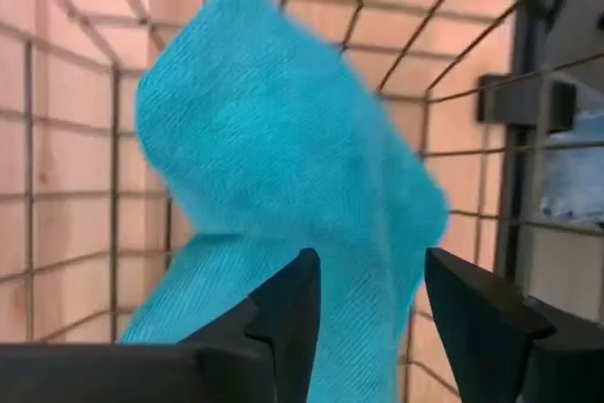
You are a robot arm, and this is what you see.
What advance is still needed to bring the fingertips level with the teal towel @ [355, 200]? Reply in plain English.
Around 1.5 in to go.
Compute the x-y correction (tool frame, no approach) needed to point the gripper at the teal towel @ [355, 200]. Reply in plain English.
Move 0.1 in to the left and 0.3 in up to align with the teal towel @ [355, 200].
